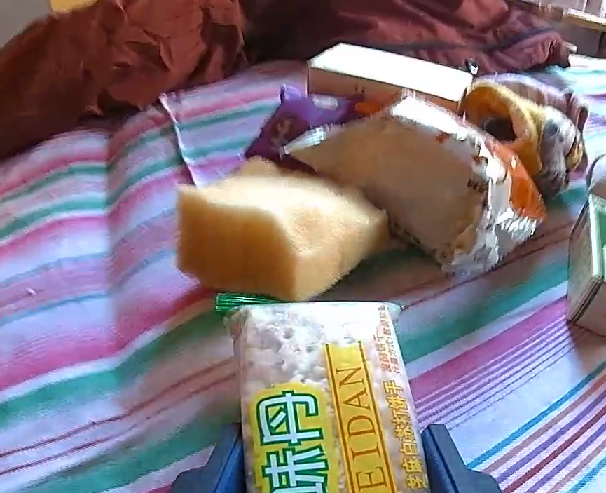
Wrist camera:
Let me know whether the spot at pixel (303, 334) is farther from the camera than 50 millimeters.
yes

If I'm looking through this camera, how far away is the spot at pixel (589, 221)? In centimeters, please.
approximately 18.0 centimeters

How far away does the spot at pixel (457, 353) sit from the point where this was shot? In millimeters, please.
approximately 158 millimeters

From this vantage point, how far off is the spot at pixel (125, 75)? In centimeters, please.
approximately 29.6 centimeters

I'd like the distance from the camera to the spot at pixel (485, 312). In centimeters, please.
approximately 17.3 centimeters

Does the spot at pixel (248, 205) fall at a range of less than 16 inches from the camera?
yes

